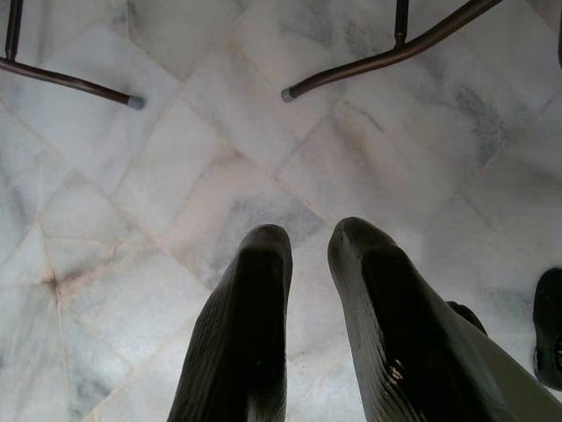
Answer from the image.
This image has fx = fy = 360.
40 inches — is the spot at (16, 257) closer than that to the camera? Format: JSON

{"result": true}

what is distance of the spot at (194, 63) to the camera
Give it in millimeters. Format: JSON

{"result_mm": 722}

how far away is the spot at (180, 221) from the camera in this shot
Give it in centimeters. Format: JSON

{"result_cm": 70}

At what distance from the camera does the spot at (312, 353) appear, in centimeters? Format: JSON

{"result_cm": 64}

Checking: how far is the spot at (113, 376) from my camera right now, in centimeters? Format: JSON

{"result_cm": 71}

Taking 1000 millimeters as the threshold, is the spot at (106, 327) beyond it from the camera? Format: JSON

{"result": false}

